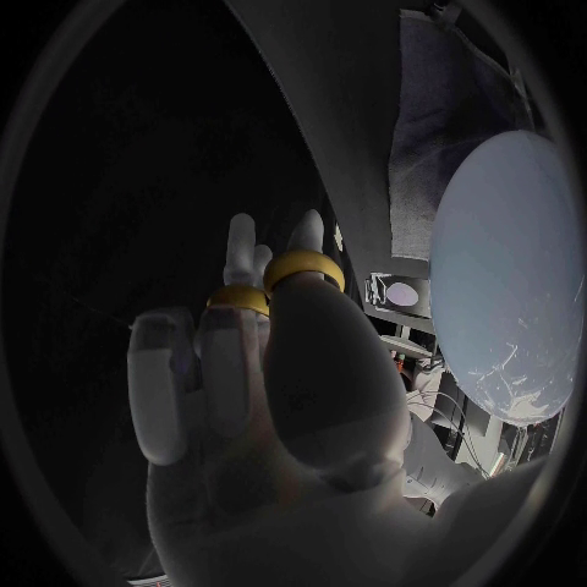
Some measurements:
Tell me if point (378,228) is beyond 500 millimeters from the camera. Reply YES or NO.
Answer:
NO.
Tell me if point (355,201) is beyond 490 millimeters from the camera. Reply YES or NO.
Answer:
NO.
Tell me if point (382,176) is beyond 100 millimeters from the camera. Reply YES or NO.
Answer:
YES.
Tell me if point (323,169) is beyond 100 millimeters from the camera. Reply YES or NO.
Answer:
YES.
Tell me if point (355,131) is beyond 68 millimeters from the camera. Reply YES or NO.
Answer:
YES.
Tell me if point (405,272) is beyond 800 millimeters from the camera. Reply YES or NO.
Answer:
NO.
